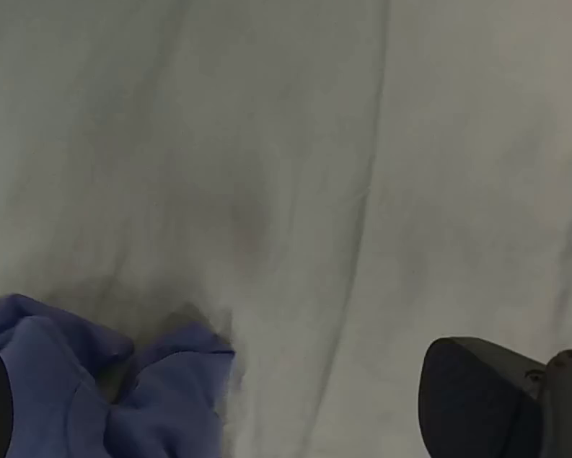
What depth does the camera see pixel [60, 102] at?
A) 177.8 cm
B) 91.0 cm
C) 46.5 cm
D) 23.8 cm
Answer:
D) 23.8 cm
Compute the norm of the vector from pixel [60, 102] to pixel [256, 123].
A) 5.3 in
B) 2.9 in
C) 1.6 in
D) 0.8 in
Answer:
A) 5.3 in
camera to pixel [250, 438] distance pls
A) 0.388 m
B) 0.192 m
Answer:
B) 0.192 m
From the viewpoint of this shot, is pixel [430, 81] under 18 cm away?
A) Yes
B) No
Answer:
B) No
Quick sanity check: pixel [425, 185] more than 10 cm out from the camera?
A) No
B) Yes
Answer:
B) Yes
